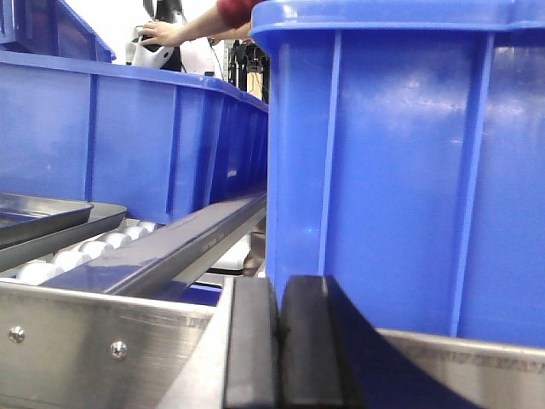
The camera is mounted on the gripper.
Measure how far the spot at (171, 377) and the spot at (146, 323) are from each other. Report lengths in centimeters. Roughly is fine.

About 3 cm.

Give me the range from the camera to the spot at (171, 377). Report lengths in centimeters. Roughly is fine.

About 20 cm.

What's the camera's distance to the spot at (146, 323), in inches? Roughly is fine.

About 8 in.

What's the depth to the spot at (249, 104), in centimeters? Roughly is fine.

About 61 cm.

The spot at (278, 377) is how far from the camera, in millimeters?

About 76 mm.

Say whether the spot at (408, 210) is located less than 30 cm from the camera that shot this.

Yep.

